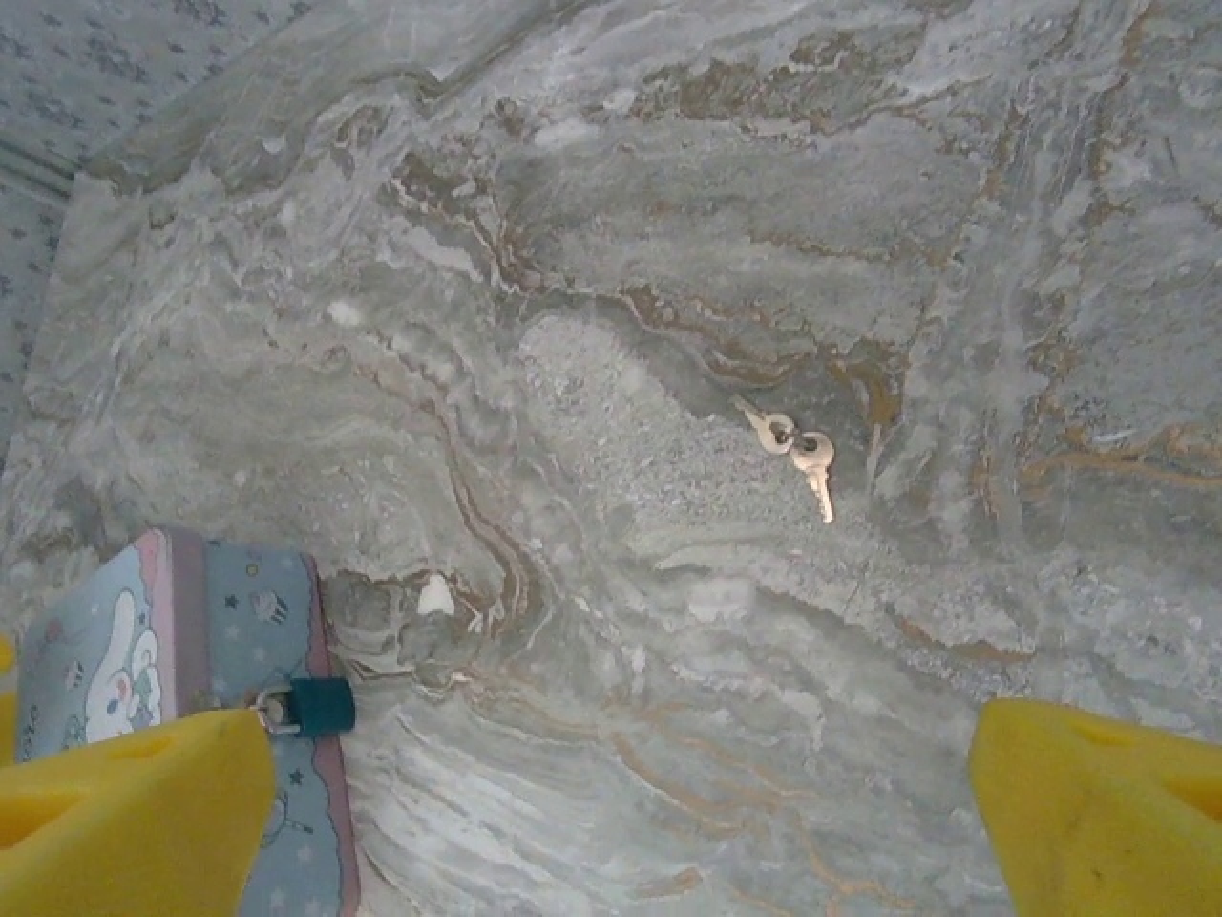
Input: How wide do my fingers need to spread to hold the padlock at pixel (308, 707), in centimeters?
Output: Around 2.4 cm across.
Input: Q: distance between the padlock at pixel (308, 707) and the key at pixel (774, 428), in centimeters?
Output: Estimated: 22.7 cm.
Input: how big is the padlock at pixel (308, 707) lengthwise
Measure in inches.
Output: I'd guess 1.7 in.
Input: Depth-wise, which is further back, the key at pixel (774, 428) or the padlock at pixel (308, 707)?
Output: The padlock is more distant.
